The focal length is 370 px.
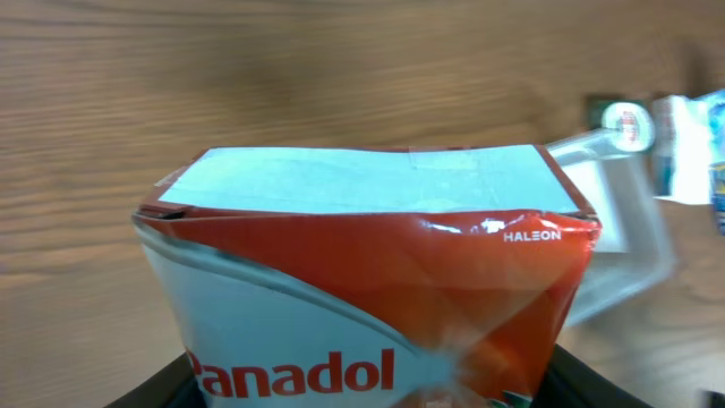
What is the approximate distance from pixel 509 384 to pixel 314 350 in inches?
1.41

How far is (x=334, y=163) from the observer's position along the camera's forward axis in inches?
2.91

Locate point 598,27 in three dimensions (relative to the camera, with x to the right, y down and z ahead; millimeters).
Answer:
(285, -216, 446)

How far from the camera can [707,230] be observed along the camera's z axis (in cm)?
44.6

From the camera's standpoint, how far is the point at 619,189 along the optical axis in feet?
1.08

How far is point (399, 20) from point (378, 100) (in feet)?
0.30

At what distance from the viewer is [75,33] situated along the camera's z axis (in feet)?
1.03

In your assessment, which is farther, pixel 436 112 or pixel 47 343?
pixel 436 112

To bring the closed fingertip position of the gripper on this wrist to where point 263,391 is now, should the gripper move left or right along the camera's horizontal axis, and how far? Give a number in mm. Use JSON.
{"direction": "left", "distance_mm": 17}

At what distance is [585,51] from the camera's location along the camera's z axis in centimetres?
43.7

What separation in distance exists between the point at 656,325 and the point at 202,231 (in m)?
0.52

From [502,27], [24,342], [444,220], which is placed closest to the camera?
[444,220]

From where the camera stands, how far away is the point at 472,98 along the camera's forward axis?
0.39 metres

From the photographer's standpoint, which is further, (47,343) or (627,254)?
(627,254)

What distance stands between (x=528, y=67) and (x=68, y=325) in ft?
1.66

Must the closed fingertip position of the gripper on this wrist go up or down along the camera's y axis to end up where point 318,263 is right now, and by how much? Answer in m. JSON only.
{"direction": "up", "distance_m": 0.025}

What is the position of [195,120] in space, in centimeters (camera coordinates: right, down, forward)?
(-15.2, -7.5, 32.7)

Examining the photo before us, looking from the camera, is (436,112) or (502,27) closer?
(436,112)

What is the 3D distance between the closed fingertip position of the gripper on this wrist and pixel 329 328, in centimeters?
3.8

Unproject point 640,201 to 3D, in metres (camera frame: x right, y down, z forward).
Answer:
(0.238, -0.003, 0.316)

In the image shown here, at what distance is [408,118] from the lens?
374 millimetres

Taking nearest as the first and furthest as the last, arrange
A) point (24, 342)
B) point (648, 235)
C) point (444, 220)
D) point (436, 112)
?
point (444, 220)
point (24, 342)
point (648, 235)
point (436, 112)

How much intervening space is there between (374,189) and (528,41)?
44.1 cm

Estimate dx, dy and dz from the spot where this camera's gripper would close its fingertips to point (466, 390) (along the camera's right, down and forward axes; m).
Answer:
(0.019, 0.000, -0.029)

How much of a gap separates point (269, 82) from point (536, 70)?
29.7 cm

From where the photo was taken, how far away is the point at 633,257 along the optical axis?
1.064ft

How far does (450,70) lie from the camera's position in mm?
391
